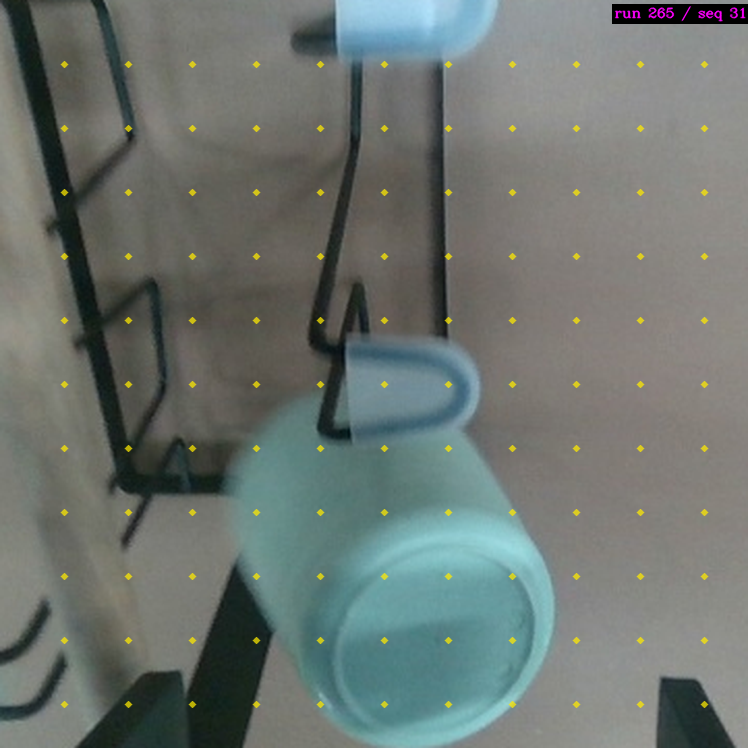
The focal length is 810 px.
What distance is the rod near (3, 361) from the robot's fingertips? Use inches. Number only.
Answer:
4
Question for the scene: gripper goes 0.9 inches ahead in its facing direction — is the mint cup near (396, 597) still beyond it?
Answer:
Yes
